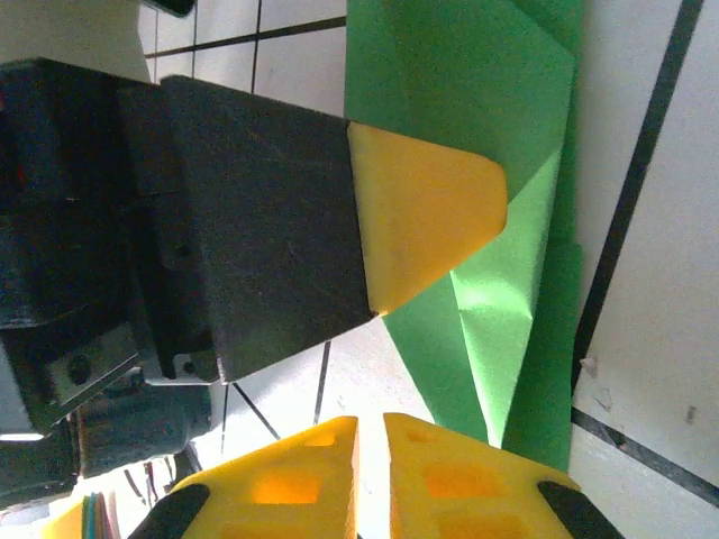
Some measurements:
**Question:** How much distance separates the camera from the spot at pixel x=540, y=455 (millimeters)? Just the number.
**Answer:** 116

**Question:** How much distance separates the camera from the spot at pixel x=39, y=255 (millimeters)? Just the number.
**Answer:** 74

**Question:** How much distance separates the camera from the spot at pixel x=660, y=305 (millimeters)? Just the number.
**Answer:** 94

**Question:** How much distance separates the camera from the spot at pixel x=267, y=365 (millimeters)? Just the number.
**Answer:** 88

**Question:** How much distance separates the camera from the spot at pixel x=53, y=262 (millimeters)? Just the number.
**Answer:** 76

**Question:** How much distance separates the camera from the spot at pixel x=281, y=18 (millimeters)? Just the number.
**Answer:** 211

